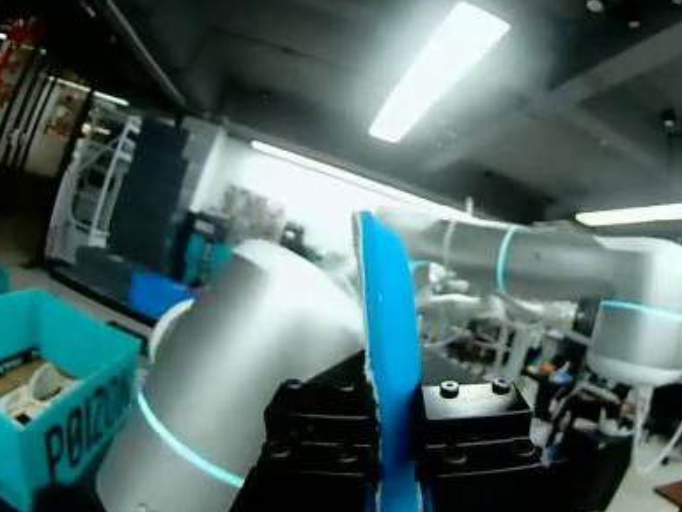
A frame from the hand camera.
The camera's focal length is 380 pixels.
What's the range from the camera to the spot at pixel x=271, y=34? Approximately 276.7 cm.
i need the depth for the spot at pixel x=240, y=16 The depth is 262.9 cm.
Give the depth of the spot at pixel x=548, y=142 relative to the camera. Close to 291.3 cm.
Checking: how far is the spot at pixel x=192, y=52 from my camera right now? Somewhere near 321.2 cm.
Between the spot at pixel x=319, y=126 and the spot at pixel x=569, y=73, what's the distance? Around 288.6 cm.
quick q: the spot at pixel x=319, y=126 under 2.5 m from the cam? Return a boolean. false
